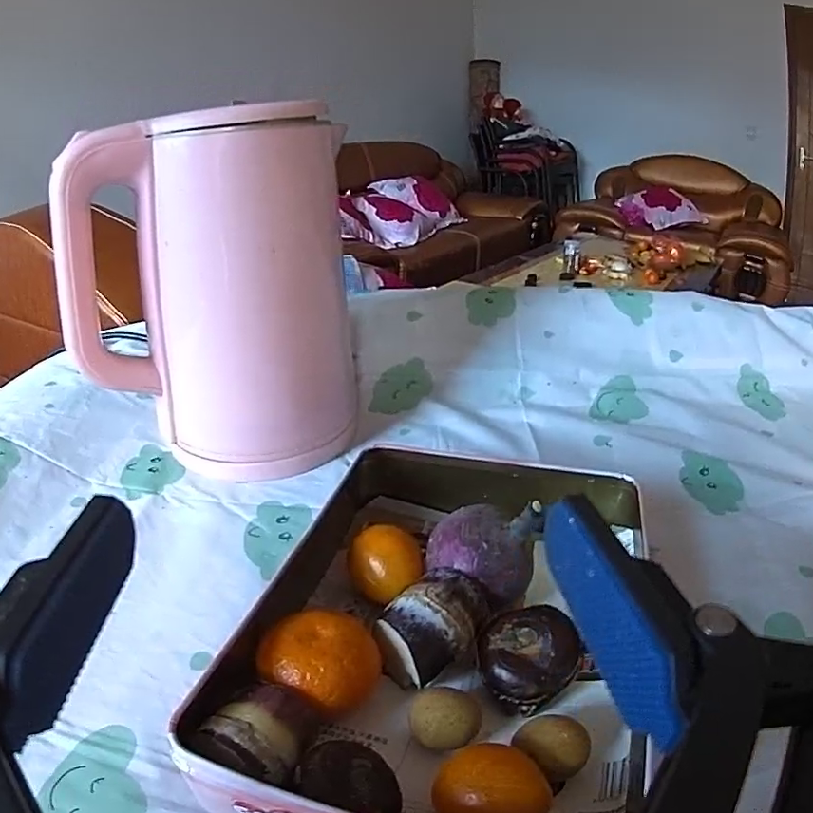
The range from the camera to the tall pink kettle is 0.321 metres.
For the tall pink kettle, the width is 0.175 metres.
The tall pink kettle at pixel (x=239, y=250) and the cloth at pixel (x=720, y=405) sit about 0.391 metres from each other.
